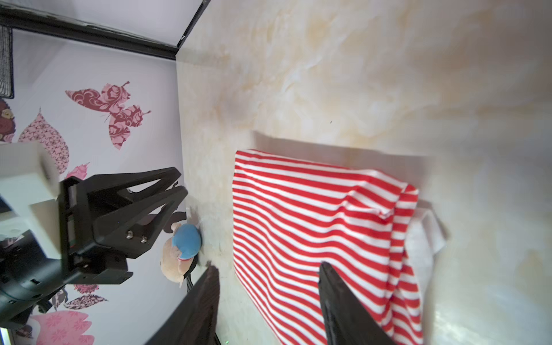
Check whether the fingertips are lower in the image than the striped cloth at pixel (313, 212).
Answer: Yes
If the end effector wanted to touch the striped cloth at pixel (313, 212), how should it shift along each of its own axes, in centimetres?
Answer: Right: 3.7 centimetres, down: 2.2 centimetres, forward: 7.4 centimetres
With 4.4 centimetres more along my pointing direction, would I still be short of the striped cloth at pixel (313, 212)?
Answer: Yes
